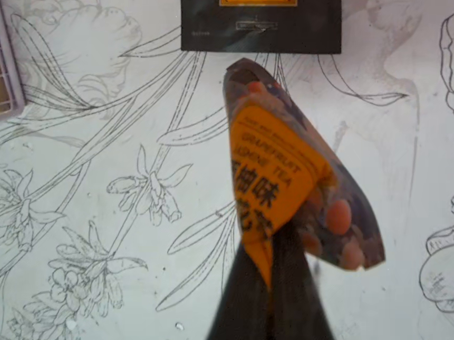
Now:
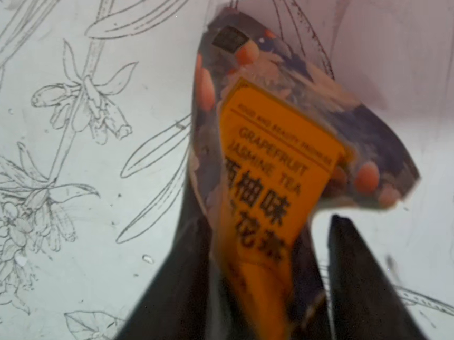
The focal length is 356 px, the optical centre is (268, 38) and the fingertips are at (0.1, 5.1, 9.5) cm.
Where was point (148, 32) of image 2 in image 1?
[203, 143]
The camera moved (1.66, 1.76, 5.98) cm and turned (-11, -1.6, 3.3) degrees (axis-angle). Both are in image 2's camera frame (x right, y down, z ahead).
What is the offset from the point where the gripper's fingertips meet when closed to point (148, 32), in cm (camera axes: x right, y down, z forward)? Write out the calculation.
Match in image 1: (203, 143)
Lens distortion: small
Without the rotation = (203, 143) rotated by (11, 1.6, -3.3) degrees = (219, 75)
Parallax in x = 219 - 148 = 71 px
Pixels from centre = 219 - 268 = -49 px
Depth = (focal length · move right - pixels from centre · move ahead) / parallax = (356 · 1.66 - (-49) · 5.98) / 71 = (590.96 - (-293.02)) / 71 = 883.98 / 71 = 12.5 cm
Right of the camera = (x - centre x) · depth / focal length = (148 - 268) · 12.5 / 356 = -4.2 cm
Down from the camera = (y - centre y) · depth / focal length = (32 - 38) · 12.5 / 356 = -0.2 cm
From the fingertips = (right, down, depth) - fingertips = (-4.2, -0.2, 12.5) - (0.1, 5.1, 9.5) = (-4.3, -5.3, 3.0) cm
Between the fingers? no
